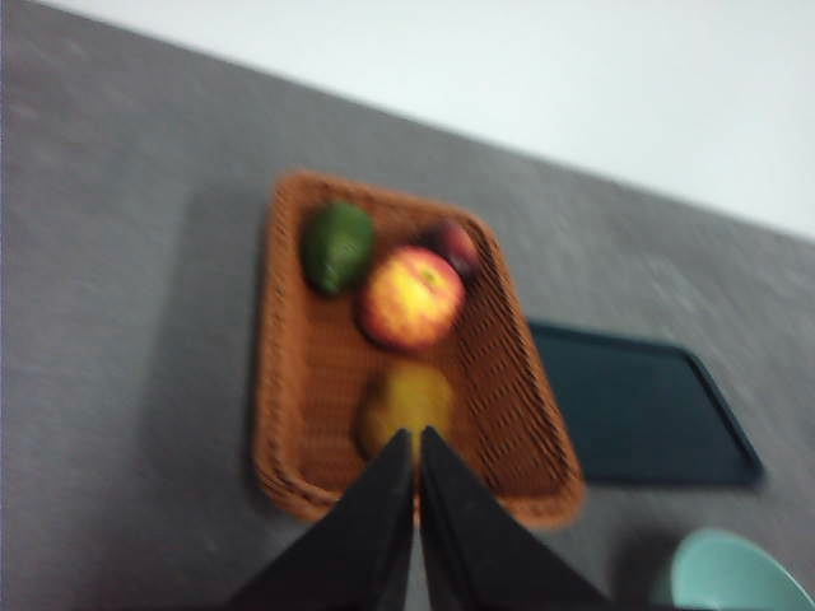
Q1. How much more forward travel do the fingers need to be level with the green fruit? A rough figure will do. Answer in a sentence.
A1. In the pointing direction, the distance still to close between the jaws and the green fruit is 305 mm.

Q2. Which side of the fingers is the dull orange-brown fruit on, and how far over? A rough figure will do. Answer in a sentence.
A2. Taken left-right from the claw, the dull orange-brown fruit is located 8 mm left.

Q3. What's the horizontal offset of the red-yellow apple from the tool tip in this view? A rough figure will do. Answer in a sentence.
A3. Centering the tool tip on the red-yellow apple calls for a sideways translation of 6 mm left.

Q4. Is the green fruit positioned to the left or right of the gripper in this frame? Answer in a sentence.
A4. With respect to the fingers, the green fruit is located on the left.

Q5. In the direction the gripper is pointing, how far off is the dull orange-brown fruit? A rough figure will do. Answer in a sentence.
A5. The gripper's remaining advance to be level with the dull orange-brown fruit is 202 mm.

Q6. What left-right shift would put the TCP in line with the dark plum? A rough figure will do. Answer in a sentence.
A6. The side offset from the fingertips to the dark plum works out to 27 mm right.

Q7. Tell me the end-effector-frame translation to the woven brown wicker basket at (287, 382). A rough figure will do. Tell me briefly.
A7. Move 75 mm left, 84 mm down and 186 mm forward.

